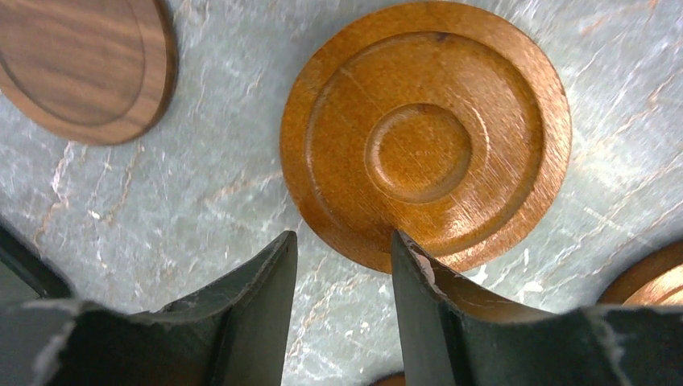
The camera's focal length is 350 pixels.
Please compare point x=20, y=104 and point x=89, y=193 and say which is nearer to the camera.
[1] point x=89, y=193
[2] point x=20, y=104

[2] point x=20, y=104

At what distance from the camera does point x=364, y=87 appear?
[1] 33 millimeters
[2] 65 millimeters
[3] 128 millimeters

[3] 128 millimeters

How much extra depth does point x=18, y=155 have over point x=511, y=155?
[1] 44 millimeters
[2] 20 millimeters
[3] 30 millimeters

[1] 44 millimeters

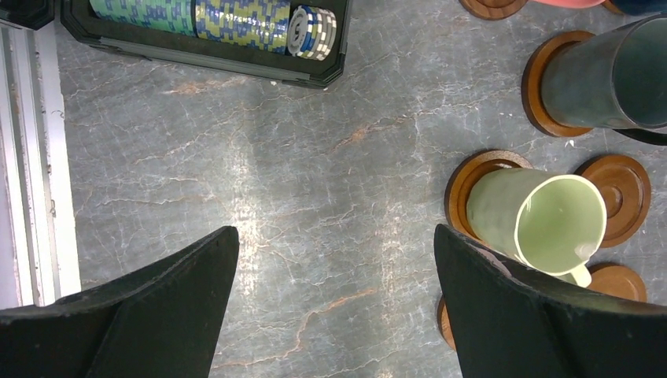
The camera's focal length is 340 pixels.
Please compare point x=554, y=284 and point x=31, y=220 and say which is nearer to the camera.
[1] point x=554, y=284
[2] point x=31, y=220

[1] point x=554, y=284

At what distance from the camera does point x=27, y=142 appear?
[1] 190 millimeters
[2] 297 millimeters

[2] 297 millimeters

How much extra depth does point x=251, y=256 have over point x=163, y=310?
[1] 744 millimeters
[2] 153 millimeters
[3] 439 millimeters
[4] 259 millimeters

[4] 259 millimeters

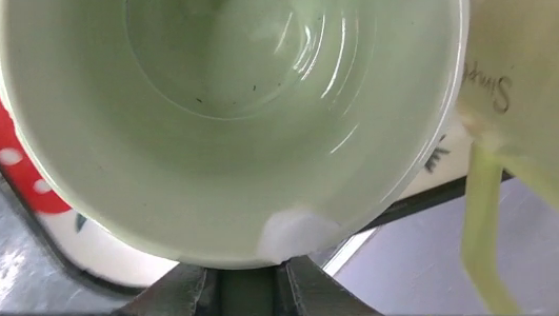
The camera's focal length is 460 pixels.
Please compare point x=403, y=212 and point x=536, y=67 and say which is nearer to the camera.
[1] point x=403, y=212
[2] point x=536, y=67

[2] point x=536, y=67

At what distance from the camera does point x=461, y=200 appear?
[1] 113 millimeters
[2] 55 millimeters
[3] 233 millimeters

[3] 233 millimeters

How much extra depth does point x=158, y=38 have over point x=141, y=200?
[1] 32 millimeters
[2] 67 millimeters

[1] 32 millimeters

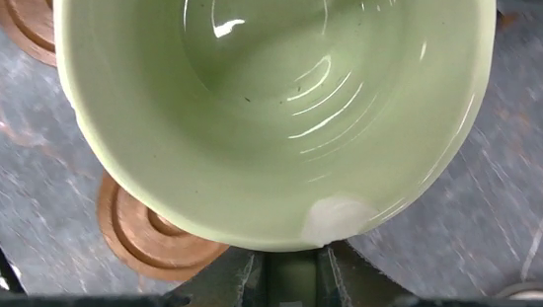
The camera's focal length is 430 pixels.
Please compare point x=301, y=159 and point x=246, y=246 and say which is nearer to the camera.
[1] point x=246, y=246
[2] point x=301, y=159

[1] point x=246, y=246

At what distance from the camera does point x=236, y=130 appear?
[1] 61 millimeters
[2] 285 millimeters
[3] 131 millimeters

[3] 131 millimeters

How much extra depth does point x=57, y=147 have over point x=202, y=177?
[1] 204 millimeters
[2] 124 millimeters

[1] 204 millimeters

